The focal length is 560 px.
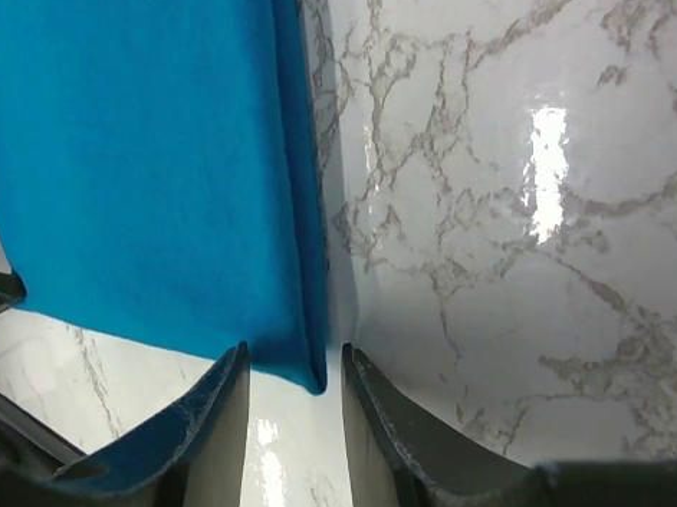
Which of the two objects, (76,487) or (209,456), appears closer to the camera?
(76,487)

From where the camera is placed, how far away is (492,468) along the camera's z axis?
0.237ft

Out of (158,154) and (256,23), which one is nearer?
(256,23)

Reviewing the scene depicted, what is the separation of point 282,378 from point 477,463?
106mm

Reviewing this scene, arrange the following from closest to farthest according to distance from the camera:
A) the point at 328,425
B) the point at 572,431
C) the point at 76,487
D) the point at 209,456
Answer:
1. the point at 76,487
2. the point at 209,456
3. the point at 572,431
4. the point at 328,425

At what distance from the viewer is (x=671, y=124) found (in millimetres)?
96

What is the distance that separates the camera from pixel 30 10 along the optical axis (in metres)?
0.21

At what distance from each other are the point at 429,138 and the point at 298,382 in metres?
0.08

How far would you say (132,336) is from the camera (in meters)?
0.23

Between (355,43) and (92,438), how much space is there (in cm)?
25.7

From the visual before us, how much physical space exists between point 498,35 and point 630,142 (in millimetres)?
32

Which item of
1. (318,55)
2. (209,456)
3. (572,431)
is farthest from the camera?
(318,55)

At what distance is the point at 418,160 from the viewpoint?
127 mm

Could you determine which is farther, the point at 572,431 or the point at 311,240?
the point at 311,240

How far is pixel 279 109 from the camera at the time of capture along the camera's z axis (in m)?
0.14

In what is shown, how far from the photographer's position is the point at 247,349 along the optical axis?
0.15 meters

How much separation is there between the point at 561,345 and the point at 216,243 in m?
0.10

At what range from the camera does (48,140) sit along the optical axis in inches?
9.20

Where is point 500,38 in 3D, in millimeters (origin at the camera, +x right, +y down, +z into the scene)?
(31, -41, 111)

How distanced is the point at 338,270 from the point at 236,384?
45mm

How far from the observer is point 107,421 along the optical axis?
10.72 inches

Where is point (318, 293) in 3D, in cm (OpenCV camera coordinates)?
(-0.6, 1.1, 15.3)

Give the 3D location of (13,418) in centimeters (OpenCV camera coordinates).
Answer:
(-23.3, 11.8, 38.0)
